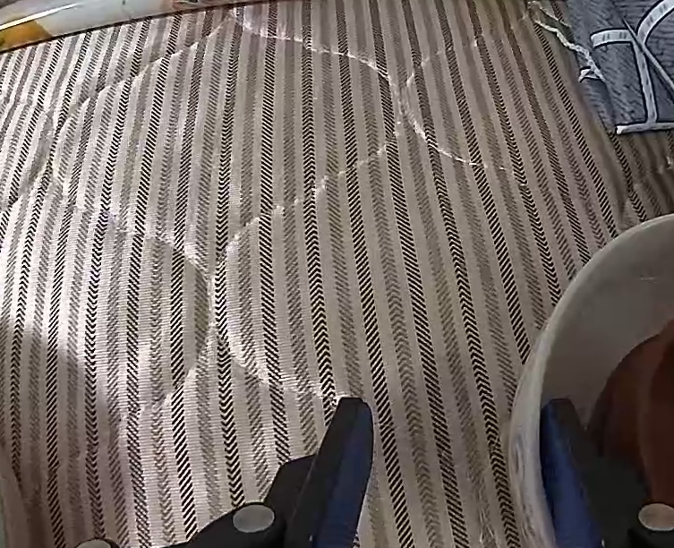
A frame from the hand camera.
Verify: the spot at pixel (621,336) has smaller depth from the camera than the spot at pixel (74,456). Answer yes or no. yes
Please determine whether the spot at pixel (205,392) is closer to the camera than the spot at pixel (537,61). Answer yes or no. yes
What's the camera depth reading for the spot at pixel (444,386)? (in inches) 6.5 inches
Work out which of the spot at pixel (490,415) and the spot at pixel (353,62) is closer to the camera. the spot at pixel (490,415)
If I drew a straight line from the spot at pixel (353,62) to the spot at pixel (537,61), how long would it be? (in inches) 3.3 inches
